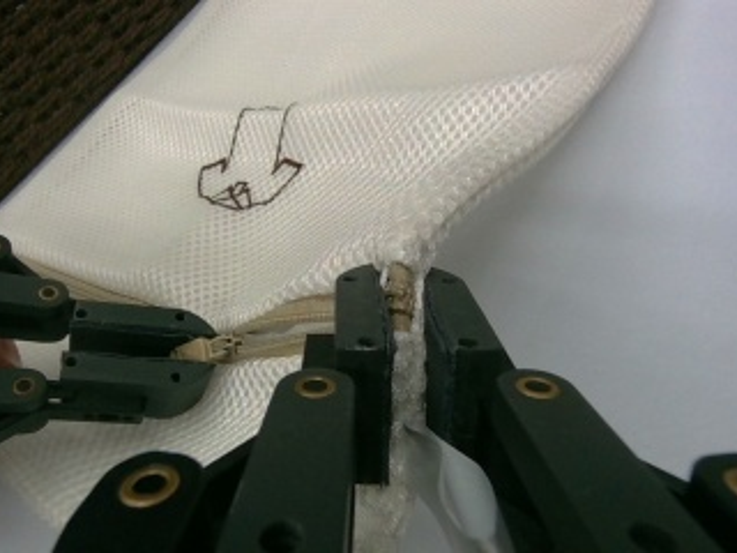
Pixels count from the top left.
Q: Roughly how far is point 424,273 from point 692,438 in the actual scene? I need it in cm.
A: ~8.1 cm
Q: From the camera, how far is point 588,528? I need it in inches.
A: ~1.8 in
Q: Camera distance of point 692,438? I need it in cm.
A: ~12.7 cm
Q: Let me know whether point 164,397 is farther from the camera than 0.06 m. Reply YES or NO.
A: YES
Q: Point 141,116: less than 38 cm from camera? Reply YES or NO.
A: YES
